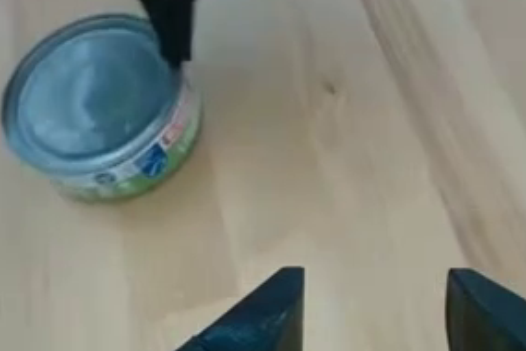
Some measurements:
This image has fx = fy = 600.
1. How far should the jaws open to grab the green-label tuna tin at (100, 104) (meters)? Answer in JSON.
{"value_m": 0.074}
